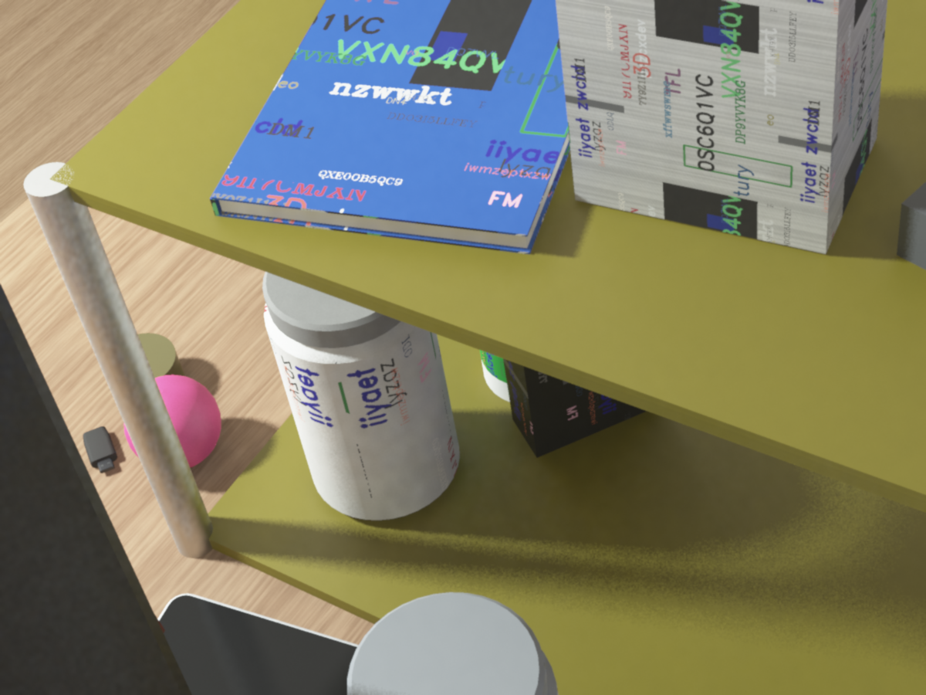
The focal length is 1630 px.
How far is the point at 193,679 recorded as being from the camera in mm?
770

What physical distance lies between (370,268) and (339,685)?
0.807 ft

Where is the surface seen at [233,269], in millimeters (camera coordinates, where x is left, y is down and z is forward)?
(137, -47, 974)

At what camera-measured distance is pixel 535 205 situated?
0.596 meters

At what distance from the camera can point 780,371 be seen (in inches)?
21.26

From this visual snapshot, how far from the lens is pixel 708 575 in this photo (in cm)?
77.3

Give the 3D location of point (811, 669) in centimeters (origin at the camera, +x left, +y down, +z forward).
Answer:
(-15.7, 14.4, 73.2)

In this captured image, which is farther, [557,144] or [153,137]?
[153,137]

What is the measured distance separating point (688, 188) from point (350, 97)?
15.2cm

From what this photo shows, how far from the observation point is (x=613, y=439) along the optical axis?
0.837 metres

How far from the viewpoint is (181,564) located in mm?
827

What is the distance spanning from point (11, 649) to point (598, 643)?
356 millimetres

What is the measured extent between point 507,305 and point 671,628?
0.801ft

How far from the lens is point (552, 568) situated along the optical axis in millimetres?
787

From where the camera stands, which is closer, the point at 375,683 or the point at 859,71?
the point at 859,71

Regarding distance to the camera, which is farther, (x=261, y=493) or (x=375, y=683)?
(x=261, y=493)

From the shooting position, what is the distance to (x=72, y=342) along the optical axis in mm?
948
